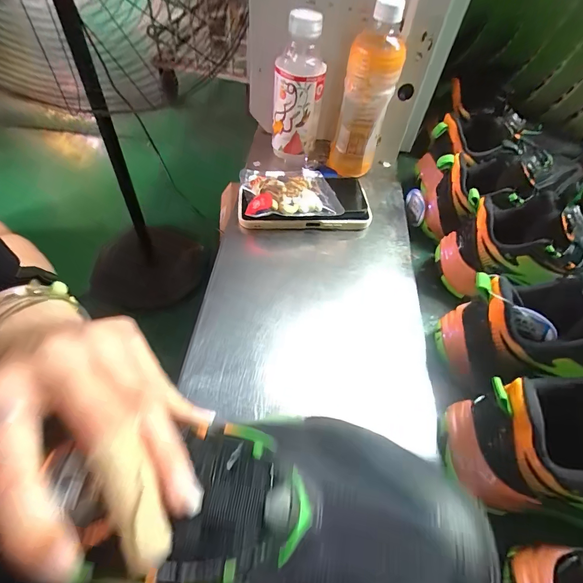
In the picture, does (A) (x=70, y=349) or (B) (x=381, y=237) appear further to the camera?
(B) (x=381, y=237)

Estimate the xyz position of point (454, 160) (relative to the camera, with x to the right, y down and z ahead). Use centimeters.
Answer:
(19.9, -15.9, 41.6)

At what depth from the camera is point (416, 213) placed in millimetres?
478

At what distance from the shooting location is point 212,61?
160.3cm

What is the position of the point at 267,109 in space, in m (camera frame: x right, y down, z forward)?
(-0.037, -0.276, 0.514)

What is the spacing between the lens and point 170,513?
14.0 centimetres

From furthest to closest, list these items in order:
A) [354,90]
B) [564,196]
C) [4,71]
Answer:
[4,71]
[354,90]
[564,196]

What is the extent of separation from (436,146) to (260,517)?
0.519m

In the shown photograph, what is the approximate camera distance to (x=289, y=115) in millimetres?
459

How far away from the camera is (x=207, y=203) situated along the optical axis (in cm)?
172.3

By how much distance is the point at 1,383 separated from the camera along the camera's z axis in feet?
0.470

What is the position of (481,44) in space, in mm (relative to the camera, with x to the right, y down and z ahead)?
(266, -346, 478)

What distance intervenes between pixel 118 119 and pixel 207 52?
1033 mm

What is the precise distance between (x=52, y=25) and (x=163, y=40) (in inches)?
44.13

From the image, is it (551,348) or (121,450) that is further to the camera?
(551,348)

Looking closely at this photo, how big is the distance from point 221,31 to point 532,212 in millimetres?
1667

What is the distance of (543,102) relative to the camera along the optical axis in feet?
1.762

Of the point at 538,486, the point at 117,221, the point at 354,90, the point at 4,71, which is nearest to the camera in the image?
the point at 538,486

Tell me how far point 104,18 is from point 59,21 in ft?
0.316

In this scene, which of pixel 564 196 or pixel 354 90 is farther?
pixel 354 90

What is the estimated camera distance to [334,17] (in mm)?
441

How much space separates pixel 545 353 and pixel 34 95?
974mm

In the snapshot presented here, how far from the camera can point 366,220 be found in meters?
0.434
